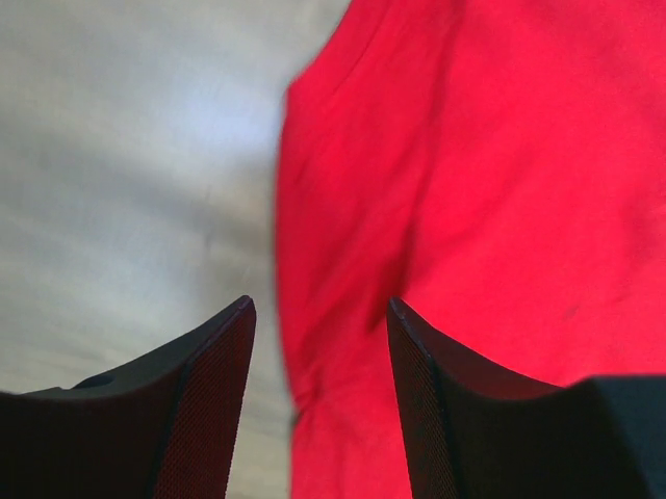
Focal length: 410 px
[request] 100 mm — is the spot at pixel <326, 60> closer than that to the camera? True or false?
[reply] false
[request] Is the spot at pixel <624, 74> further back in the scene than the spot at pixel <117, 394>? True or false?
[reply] true
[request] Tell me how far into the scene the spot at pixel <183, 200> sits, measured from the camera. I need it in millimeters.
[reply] ~207 mm
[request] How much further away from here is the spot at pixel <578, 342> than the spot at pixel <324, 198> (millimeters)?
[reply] ~51 mm
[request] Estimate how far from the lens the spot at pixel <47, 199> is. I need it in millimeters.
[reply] ~196 mm
